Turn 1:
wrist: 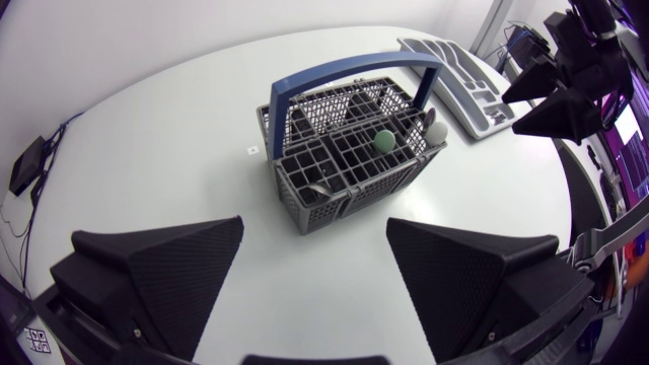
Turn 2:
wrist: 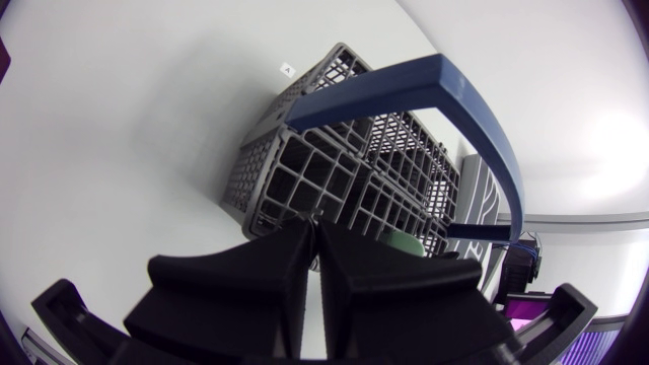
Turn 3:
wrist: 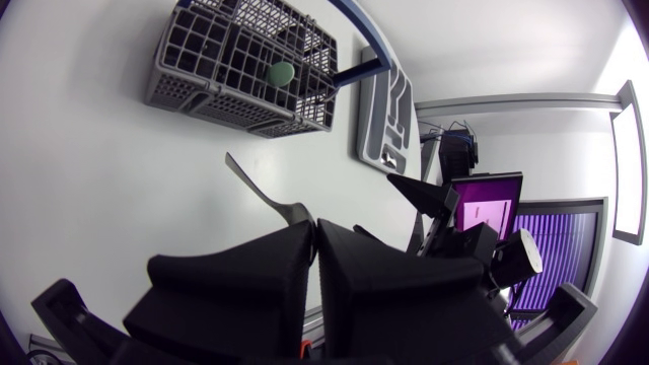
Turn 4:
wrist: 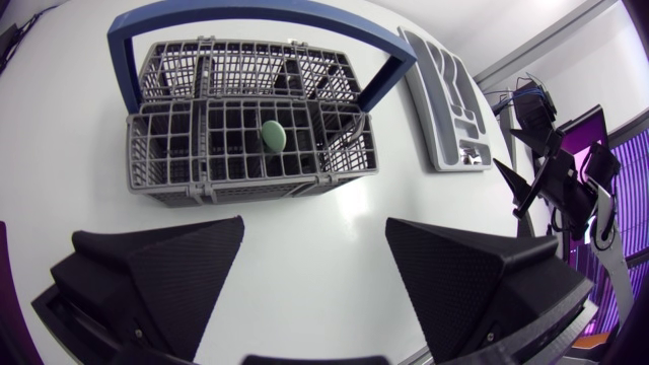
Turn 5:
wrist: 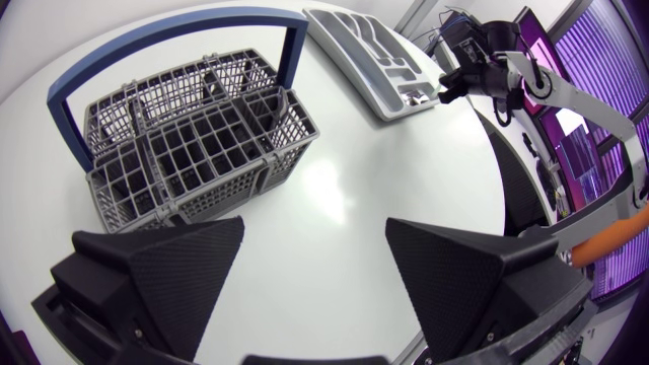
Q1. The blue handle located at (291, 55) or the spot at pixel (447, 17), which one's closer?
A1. the blue handle located at (291, 55)

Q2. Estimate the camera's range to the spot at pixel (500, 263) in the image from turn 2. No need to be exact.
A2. approximately 87 centimeters

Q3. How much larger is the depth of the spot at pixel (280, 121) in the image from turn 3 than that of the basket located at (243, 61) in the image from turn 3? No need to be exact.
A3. approximately 9 centimeters

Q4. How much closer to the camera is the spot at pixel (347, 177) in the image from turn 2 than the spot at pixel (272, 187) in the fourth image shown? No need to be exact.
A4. 5 centimeters

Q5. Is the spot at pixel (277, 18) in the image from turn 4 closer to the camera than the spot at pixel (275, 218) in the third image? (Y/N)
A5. Y

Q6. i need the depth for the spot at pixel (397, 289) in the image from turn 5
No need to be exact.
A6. approximately 30 centimeters

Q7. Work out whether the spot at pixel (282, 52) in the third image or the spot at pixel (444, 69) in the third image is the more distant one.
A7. the spot at pixel (444, 69) in the third image

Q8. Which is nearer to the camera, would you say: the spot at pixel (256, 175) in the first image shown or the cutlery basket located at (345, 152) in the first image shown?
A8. the cutlery basket located at (345, 152) in the first image shown

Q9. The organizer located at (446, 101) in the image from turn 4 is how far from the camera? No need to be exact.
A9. approximately 44 centimeters

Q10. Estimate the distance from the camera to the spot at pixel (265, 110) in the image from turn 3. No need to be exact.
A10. approximately 24 centimeters

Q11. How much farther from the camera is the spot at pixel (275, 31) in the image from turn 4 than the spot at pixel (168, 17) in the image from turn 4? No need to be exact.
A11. approximately 30 centimeters

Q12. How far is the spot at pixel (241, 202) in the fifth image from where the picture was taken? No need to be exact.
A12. approximately 27 centimeters

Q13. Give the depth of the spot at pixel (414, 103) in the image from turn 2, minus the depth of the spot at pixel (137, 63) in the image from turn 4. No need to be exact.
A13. -18 centimeters

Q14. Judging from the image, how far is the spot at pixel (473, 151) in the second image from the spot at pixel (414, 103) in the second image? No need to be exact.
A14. approximately 66 centimeters

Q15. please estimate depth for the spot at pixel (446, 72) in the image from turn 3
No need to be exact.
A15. approximately 96 centimeters

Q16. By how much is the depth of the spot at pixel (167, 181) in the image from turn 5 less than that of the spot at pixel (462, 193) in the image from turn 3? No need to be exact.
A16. 97 centimeters

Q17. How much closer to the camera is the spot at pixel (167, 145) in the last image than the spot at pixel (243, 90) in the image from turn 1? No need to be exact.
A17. 29 centimeters

